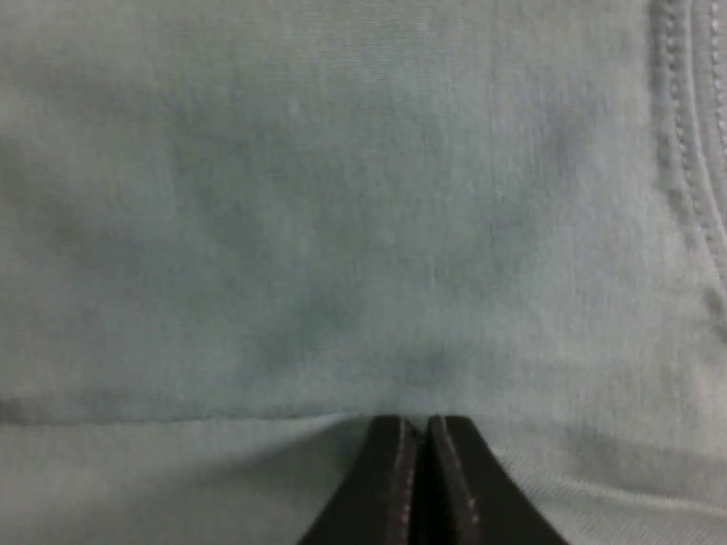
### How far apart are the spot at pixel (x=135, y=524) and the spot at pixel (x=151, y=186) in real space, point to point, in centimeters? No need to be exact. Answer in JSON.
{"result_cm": 5}

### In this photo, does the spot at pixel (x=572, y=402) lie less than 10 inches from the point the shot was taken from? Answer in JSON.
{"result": true}

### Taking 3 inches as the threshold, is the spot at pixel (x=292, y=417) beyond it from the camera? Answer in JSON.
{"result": true}

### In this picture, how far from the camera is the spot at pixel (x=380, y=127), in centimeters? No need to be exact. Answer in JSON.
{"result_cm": 11}

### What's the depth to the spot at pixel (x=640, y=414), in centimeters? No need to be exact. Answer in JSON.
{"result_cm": 13}

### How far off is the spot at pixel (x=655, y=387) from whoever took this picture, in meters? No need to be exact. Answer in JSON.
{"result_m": 0.13}

